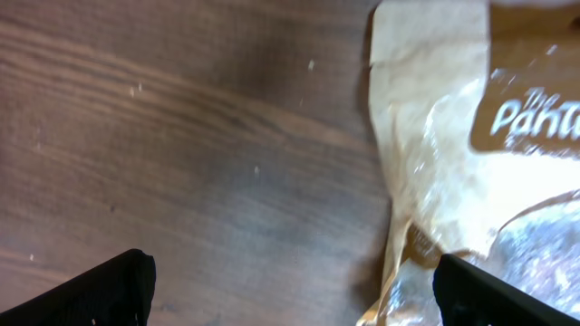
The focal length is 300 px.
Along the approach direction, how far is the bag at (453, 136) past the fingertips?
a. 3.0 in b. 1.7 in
b
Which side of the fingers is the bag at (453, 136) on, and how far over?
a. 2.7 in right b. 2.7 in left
a
